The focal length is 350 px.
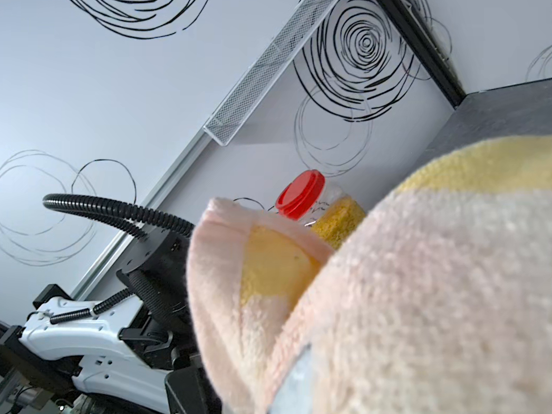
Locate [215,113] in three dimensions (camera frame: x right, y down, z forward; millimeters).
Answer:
(-114, -166, 716)

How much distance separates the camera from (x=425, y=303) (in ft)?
0.168

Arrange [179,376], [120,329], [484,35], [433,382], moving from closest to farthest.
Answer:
[433,382]
[179,376]
[120,329]
[484,35]

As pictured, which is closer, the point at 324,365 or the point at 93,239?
the point at 324,365

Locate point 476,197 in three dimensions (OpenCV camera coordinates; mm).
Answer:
(35, -1, 58)

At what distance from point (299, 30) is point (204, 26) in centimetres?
19.0

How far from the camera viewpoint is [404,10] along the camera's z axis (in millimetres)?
810

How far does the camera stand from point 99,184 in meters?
0.745

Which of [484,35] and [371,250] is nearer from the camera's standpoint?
[371,250]

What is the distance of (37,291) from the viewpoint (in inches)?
29.27

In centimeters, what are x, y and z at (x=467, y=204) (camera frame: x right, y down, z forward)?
(3.3, 0.0, 5.8)

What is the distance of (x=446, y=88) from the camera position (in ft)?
2.805

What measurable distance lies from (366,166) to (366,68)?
0.207 metres

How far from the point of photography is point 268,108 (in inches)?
31.36

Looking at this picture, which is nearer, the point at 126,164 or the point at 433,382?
the point at 433,382

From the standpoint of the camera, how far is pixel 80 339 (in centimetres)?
41.9

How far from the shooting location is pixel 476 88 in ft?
2.698

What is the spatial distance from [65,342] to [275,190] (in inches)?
19.65

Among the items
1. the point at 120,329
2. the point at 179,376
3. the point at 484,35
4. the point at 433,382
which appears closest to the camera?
the point at 433,382

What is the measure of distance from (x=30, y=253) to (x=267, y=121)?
537 mm

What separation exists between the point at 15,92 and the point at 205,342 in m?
0.784

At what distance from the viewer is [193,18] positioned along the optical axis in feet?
2.443

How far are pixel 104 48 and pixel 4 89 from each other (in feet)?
0.608
